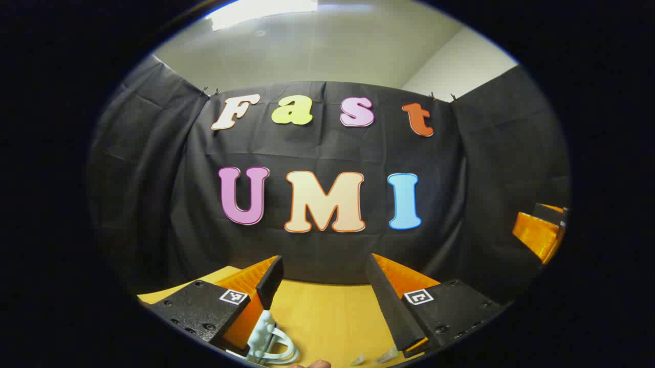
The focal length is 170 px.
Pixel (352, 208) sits 27.5 in from the camera.
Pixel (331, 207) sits 27.4 in from the camera.
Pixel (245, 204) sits 27.1 in from the camera.
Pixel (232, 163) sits 27.4 in from the camera.
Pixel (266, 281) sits 3.5 in from the camera.
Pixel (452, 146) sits 29.7 in from the camera.
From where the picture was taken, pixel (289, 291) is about 19.8 in away.
